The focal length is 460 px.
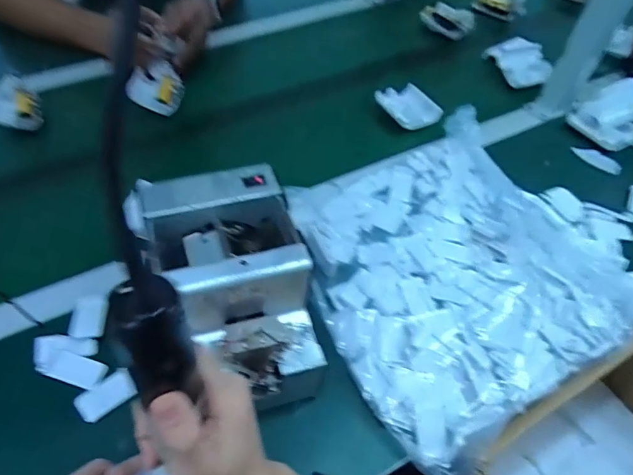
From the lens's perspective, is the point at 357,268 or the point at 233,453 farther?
the point at 357,268

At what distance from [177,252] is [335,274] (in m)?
0.20

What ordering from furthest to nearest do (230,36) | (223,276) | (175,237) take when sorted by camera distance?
1. (230,36)
2. (175,237)
3. (223,276)

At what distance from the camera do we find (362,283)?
53.0 centimetres

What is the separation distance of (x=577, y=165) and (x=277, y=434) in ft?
1.92

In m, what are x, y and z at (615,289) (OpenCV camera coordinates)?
(0.307, 0.056, 0.515)

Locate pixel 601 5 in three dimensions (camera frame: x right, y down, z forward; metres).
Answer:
(0.379, -0.309, 0.700)

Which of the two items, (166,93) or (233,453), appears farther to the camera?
(166,93)

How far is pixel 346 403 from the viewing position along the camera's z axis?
1.483 feet

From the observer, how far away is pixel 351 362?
45.4 cm

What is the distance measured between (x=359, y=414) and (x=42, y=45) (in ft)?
3.19

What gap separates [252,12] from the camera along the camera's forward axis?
3.415 ft

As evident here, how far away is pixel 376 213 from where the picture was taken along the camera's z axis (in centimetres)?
60.3

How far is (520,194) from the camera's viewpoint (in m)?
0.62

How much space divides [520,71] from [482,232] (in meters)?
0.41

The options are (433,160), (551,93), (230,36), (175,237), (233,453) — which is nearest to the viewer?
(233,453)

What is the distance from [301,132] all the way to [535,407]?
507mm

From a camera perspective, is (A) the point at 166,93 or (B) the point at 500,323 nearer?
(B) the point at 500,323

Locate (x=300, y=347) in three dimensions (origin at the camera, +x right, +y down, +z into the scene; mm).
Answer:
(-14, 94, 391)

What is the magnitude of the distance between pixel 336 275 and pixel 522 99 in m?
0.52

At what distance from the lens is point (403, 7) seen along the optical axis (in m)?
1.03

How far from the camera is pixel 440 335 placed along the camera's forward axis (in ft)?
1.55

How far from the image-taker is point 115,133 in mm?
785
